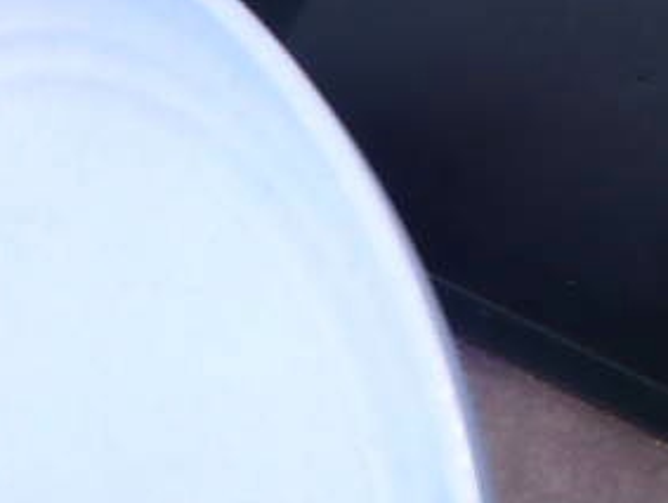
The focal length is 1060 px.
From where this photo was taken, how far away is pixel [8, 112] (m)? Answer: 0.181 metres
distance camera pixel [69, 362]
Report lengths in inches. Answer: 7.0 inches
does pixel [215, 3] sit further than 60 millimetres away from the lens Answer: Yes
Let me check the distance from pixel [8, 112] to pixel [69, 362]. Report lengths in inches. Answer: 1.6 inches
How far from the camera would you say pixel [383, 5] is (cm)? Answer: 31.7 centimetres
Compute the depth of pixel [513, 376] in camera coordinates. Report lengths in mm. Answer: 269 millimetres
